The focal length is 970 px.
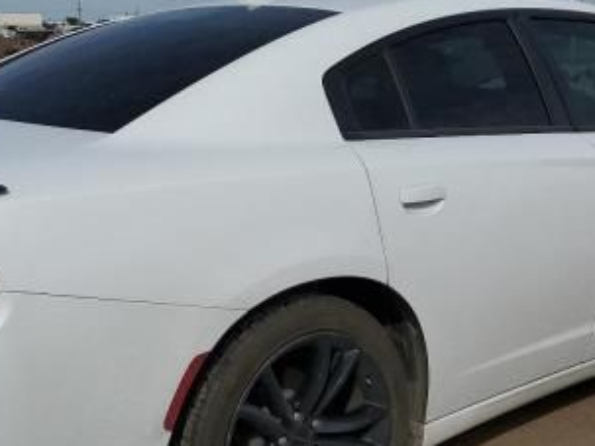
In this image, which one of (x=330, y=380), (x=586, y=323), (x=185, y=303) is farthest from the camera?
(x=586, y=323)

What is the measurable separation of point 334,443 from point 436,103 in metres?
1.02

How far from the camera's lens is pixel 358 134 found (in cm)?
263

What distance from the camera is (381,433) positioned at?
2.68 meters

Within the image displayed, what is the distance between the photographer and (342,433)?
8.55 feet

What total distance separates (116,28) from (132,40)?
0.31m

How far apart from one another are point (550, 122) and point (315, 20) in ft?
2.80

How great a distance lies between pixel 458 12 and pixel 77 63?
119 centimetres

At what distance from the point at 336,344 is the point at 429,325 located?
0.33 m

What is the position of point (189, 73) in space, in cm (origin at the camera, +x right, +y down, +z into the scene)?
(-29, -40, 263)

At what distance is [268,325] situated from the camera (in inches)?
91.9

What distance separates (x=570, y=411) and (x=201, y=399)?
183cm

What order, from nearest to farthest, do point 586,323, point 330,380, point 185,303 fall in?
1. point 185,303
2. point 330,380
3. point 586,323

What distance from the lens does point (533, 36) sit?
3234 millimetres

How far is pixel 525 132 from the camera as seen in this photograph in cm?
302

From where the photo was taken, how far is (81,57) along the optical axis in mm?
3117

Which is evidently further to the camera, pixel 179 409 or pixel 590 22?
pixel 590 22

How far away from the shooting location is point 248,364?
2.29 m

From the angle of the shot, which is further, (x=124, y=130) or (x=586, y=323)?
(x=586, y=323)

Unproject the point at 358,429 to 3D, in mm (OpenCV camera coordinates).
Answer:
(165, 561, 2633)

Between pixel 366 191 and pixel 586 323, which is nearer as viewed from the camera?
pixel 366 191

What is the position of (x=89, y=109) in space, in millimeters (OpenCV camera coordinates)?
(-555, -303, 2606)

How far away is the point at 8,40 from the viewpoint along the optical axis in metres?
41.6
